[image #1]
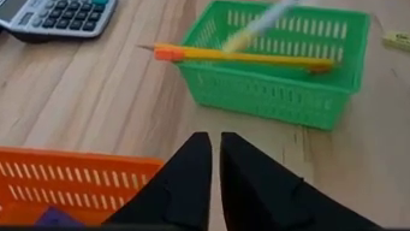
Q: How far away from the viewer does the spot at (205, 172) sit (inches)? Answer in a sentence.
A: Looking through the camera, the spot at (205, 172) is about 3.2 inches away.
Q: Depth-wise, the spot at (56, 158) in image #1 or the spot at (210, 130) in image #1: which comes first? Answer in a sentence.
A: Comparing the spot at (56, 158) in image #1 and the spot at (210, 130) in image #1, the smaller distance from the camera belongs to the spot at (56, 158) in image #1.
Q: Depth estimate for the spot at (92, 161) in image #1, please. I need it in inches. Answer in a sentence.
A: Looking through the camera, the spot at (92, 161) in image #1 is about 10.4 inches away.
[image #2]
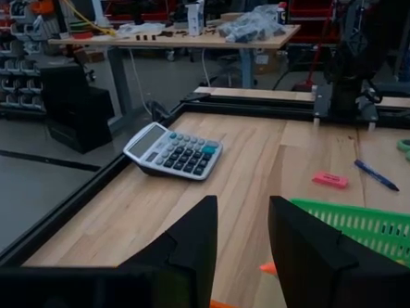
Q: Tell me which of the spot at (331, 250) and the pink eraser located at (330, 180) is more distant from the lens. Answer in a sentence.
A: When the spot at (331, 250) and the pink eraser located at (330, 180) are compared by camera distance, the farther is the pink eraser located at (330, 180).
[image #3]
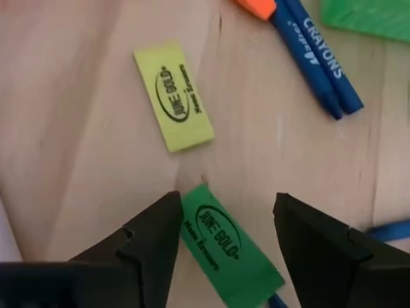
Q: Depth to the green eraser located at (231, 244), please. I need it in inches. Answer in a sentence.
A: The camera sees the green eraser located at (231, 244) at a depth of 4.3 inches.
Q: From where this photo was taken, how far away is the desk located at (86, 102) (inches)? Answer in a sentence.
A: The z-distance from the camera to the desk located at (86, 102) is 4.5 inches.
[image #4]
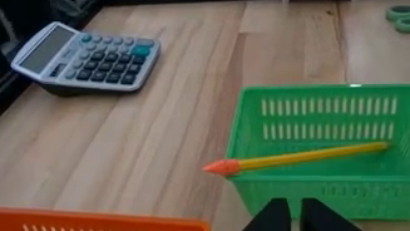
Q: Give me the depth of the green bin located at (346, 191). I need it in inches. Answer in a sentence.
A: The camera is separated from the green bin located at (346, 191) by 10.4 inches.
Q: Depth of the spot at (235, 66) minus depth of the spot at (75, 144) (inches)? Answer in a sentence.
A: The depth of the spot at (235, 66) exceeds that of the spot at (75, 144) by 3.1 inches.
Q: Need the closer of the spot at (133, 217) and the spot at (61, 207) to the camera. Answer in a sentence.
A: Out of the spot at (133, 217) and the spot at (61, 207), closest to the camera is the spot at (133, 217).
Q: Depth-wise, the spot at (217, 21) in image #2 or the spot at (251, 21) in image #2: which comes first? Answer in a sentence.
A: The spot at (217, 21) in image #2 and the spot at (251, 21) in image #2 differ in depth, and the closer of them is the spot at (251, 21) in image #2.
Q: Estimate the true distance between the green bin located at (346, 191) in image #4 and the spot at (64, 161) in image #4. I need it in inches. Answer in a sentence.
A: As the crow flies, the green bin located at (346, 191) in image #4 to the spot at (64, 161) in image #4 is 10.7 inches.
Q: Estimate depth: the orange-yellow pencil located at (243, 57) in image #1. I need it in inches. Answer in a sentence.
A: The picture puts the orange-yellow pencil located at (243, 57) in image #1 at a depth of 13.1 inches.
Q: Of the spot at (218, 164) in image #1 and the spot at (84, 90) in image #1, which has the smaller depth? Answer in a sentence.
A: Of the spot at (218, 164) in image #1 and the spot at (84, 90) in image #1, nearest the camera position is the spot at (218, 164) in image #1.
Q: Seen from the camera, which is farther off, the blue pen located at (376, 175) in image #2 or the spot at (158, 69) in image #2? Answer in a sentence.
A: Measured from the camera, the farther of the blue pen located at (376, 175) in image #2 and the spot at (158, 69) in image #2 is the spot at (158, 69) in image #2.
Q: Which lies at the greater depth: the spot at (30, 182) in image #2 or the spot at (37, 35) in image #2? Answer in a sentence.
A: Ranking the spot at (30, 182) in image #2 and the spot at (37, 35) in image #2 by depth, the farther comes out as the spot at (37, 35) in image #2.
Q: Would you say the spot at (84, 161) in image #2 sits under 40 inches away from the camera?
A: No.
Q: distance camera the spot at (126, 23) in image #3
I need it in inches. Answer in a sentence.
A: From the lens, the spot at (126, 23) in image #3 is about 4.8 inches away.
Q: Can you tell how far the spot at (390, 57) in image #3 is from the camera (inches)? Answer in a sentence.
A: The distance between the lens and the spot at (390, 57) in image #3 is 5.6 inches.
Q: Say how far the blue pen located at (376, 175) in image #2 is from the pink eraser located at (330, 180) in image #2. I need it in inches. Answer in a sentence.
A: The 3D distance between the blue pen located at (376, 175) in image #2 and the pink eraser located at (330, 180) in image #2 comes to 2.9 inches.
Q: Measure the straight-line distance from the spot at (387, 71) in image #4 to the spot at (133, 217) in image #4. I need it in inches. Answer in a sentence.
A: A straight line from the spot at (387, 71) in image #4 to the spot at (133, 217) in image #4 would be 13.2 inches long.
